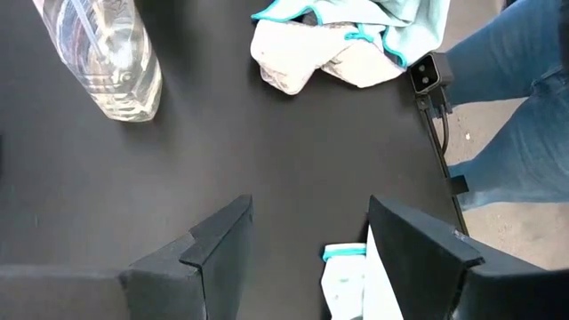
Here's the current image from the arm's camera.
<question>Now determine: the point at (230, 201) or the point at (388, 263), which is farther from the camera?</question>
<answer>The point at (230, 201).</answer>
<question>depth of the point at (354, 277)</question>
<answer>Around 310 mm.</answer>
<question>Distance of the point at (193, 127) from the lens?</question>
<answer>Around 336 mm.</answer>
<question>How far does the camera sit from the point at (522, 18)?</question>
<answer>Around 564 mm.</answer>
<question>Report the point-to-point distance between the point at (191, 146) and the point at (19, 20).</question>
<answer>Around 234 mm.</answer>
